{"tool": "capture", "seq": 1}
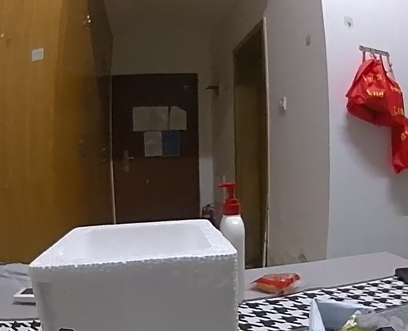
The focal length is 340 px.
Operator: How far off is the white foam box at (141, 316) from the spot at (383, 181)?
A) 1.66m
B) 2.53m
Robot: A) 1.66m
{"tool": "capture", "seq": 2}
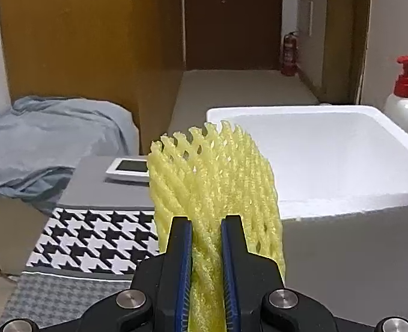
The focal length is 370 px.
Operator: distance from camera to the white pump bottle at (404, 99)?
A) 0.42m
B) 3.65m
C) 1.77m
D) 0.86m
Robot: A) 0.42m
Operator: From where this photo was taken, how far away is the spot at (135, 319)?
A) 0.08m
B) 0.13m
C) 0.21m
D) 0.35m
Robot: A) 0.08m
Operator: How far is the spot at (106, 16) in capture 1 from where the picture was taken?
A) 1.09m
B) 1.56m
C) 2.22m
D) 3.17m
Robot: D) 3.17m
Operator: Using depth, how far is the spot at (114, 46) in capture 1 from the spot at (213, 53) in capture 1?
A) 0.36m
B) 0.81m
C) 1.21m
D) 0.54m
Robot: C) 1.21m
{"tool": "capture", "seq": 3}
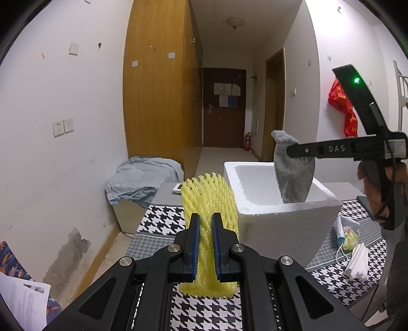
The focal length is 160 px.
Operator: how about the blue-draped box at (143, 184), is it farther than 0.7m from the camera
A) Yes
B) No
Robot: A) Yes
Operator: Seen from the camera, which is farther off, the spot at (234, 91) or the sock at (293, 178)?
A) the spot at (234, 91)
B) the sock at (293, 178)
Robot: A) the spot at (234, 91)
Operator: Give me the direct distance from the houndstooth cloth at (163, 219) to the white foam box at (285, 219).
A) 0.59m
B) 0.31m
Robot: B) 0.31m
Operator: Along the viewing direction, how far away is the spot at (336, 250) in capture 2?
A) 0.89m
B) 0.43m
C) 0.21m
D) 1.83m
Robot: C) 0.21m
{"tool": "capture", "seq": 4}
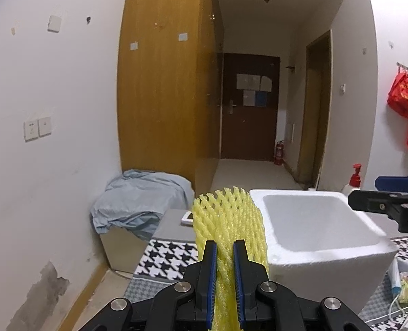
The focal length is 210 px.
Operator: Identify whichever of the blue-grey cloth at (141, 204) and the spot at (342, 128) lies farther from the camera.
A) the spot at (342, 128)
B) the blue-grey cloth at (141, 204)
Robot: A) the spot at (342, 128)
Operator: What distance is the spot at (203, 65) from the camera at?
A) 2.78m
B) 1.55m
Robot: B) 1.55m
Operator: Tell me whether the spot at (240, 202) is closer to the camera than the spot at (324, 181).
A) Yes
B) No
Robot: A) Yes
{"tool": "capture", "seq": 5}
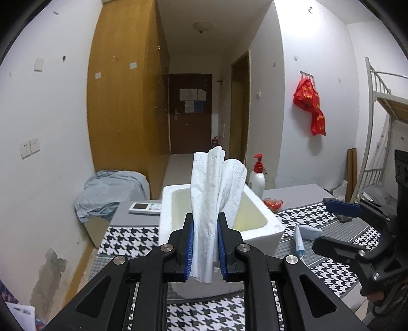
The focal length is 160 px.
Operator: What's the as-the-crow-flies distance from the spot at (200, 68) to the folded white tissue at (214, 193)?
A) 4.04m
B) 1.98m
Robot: A) 4.04m
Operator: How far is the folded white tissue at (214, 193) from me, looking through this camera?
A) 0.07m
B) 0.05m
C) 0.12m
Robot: C) 0.12m
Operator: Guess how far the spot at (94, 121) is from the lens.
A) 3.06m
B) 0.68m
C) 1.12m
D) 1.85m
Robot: C) 1.12m
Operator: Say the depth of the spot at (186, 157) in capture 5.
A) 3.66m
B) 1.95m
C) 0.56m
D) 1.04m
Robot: A) 3.66m
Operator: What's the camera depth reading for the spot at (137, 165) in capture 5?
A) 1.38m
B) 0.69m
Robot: A) 1.38m
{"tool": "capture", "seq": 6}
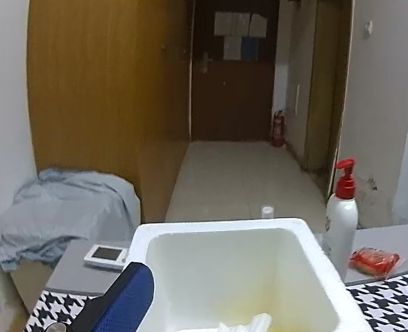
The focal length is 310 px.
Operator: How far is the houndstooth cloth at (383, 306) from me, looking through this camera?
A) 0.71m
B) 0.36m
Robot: B) 0.36m
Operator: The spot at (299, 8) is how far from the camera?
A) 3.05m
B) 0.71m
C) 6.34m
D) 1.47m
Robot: A) 3.05m
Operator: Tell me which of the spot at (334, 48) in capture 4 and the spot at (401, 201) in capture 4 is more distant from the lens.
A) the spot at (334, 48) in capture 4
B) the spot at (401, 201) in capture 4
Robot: A) the spot at (334, 48) in capture 4
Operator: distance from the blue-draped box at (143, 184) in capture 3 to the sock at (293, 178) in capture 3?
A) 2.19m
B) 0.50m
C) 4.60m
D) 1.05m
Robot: D) 1.05m
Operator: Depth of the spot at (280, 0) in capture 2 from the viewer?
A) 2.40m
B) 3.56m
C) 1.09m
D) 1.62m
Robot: B) 3.56m
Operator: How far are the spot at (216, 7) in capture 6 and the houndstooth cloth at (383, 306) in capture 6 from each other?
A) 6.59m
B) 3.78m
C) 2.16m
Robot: B) 3.78m
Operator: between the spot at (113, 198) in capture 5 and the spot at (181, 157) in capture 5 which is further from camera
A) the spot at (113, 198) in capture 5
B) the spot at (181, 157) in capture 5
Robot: B) the spot at (181, 157) in capture 5
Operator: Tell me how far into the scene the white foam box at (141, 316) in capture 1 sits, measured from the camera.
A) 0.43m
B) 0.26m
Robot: B) 0.26m
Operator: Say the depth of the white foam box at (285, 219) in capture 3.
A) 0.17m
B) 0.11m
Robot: A) 0.17m
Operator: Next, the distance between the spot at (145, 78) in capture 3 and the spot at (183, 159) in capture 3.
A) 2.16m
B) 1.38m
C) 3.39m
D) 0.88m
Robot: D) 0.88m
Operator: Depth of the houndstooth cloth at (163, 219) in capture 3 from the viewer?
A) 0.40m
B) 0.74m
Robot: A) 0.40m
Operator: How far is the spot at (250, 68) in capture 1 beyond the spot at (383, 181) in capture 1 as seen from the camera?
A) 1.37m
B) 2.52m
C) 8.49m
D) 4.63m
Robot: A) 1.37m
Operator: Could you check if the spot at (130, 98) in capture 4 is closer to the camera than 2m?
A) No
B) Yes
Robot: B) Yes
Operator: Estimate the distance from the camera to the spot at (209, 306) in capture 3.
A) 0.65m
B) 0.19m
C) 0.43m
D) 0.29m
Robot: B) 0.19m
